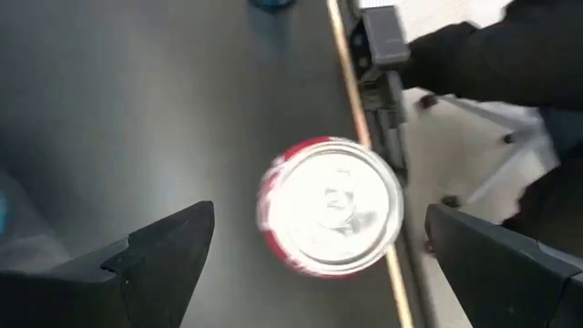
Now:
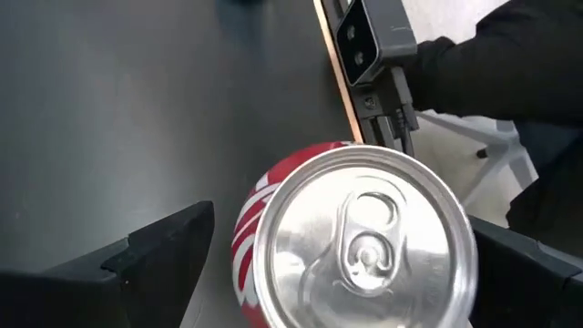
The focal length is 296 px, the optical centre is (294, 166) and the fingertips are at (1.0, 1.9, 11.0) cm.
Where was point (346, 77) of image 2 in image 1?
[355, 75]
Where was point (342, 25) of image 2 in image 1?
[354, 30]
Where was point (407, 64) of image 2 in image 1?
[401, 67]
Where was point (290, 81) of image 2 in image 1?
[307, 78]
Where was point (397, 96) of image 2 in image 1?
[391, 94]
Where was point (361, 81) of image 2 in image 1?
[365, 80]
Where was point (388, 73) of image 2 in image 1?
[385, 75]
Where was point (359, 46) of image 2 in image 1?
[362, 51]
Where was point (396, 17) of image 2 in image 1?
[391, 30]
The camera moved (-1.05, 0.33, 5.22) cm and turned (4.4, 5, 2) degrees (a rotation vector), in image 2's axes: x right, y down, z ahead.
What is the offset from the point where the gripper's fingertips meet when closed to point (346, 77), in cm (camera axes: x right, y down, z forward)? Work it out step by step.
Same point in image 1: (355, 75)
Lens distortion: small
Without the rotation = (355, 75) rotated by (-4.4, -5, -2) degrees = (325, 99)
Shift in y = 99 - 77 = 22 px
Pixels from centre = 99 - 166 = -67 px
Depth = (focal length * move down - pixels from centre * move ahead) / shift = (296 * 0.33 - (-67) * 5.22) / 22 = (97.68 - (-349.74)) / 22 = 447.42 / 22 = 20.3 cm
Right of the camera = (x - centre x) * depth / focal length = (346 - 294) * 20.3 / 296 = 3.6 cm
Down from the camera = (y - centre y) * depth / focal length = (77 - 166) * 20.3 / 296 = -6.1 cm
From the fingertips = (right, down, depth) - fingertips = (3.6, -6.1, 20.3) - (1.0, 1.9, 11.0) = (2.6, -8.0, 9.3) cm
Would the fingertips close on that exact spot? no
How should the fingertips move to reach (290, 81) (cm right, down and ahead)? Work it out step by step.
Same point in image 1: (307, 78)
Lens distortion: small
Without the rotation = (307, 78) rotated by (-4.4, -5, -2) degrees = (279, 102)
Shift in y = 102 - 81 = 21 px
Pixels from centre = 102 - 166 = -64 px
Depth = (focal length * move down - pixels from centre * move ahead) / shift = (296 * 0.33 - (-64) * 5.22) / 21 = (97.68 - (-334.08)) / 21 = 431.76 / 21 = 20.6 cm
Right of the camera = (x - centre x) * depth / focal length = (290 - 294) * 20.6 / 296 = -0.3 cm
Down from the camera = (y - centre y) * depth / focal length = (81 - 166) * 20.6 / 296 = -5.9 cm
From the fingertips = (right, down, depth) - fingertips = (-0.3, -5.9, 20.6) - (1.0, 1.9, 11.0) = (-1.3, -7.8, 9.6) cm
Would the fingertips close on that exact spot? no
